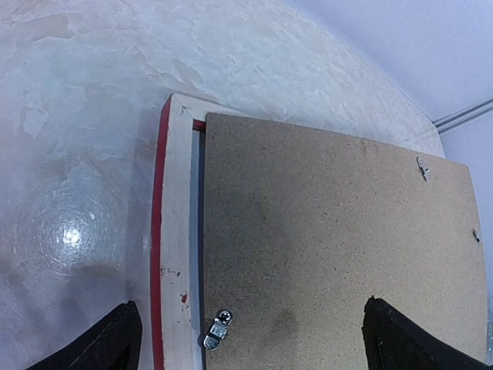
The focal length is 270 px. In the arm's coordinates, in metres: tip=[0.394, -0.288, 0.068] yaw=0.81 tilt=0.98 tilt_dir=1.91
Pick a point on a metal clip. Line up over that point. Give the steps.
Metal clip: pixel (218, 331)
Where the gripper would land: (213, 313)
Offset right in the image ≈ 0.003 m
Offset up in the image ≈ -0.009 m
Image right, in the arm's axes = (cos(yaw), sin(yaw)) = (cos(0.81), sin(0.81)) = (0.689, 0.724)
Image up, in the arm's axes = (-sin(yaw), cos(yaw)) = (-0.724, 0.689)
Move = offset right × image right + offset up × image up = 0.003 × (0.689, 0.724) + (-0.009) × (-0.724, 0.689) = (0.009, -0.004) m
New position = tip + move = (0.394, -0.288) + (0.009, -0.004) = (0.403, -0.292) m
Length of the move = √(0.009² + (-0.004)²) = 0.010 m
Lined up already (within 0.02 m)? 0.010 < 0.02, so yes
